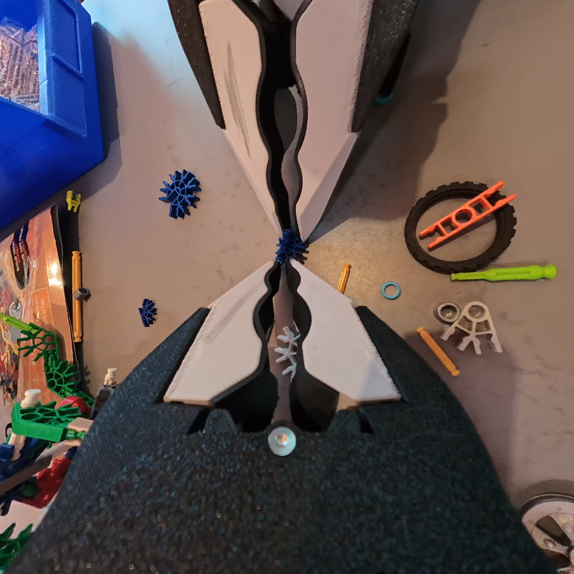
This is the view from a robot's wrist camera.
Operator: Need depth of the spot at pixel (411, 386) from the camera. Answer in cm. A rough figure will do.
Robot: roughly 7cm
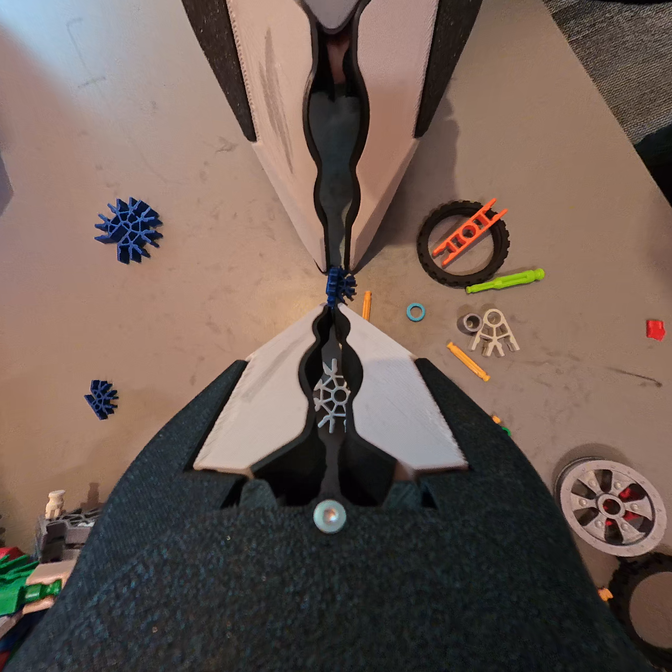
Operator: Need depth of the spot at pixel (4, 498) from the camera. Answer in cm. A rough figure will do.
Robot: roughly 16cm
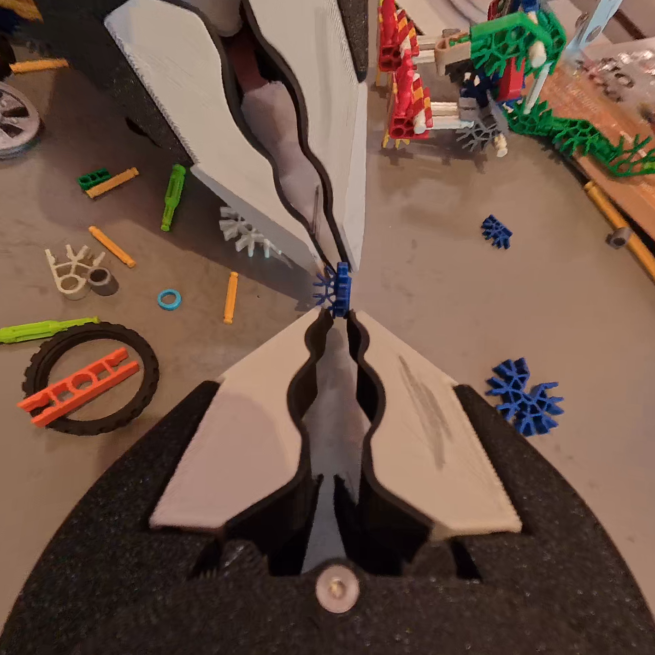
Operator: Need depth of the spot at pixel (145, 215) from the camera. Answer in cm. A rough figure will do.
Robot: roughly 19cm
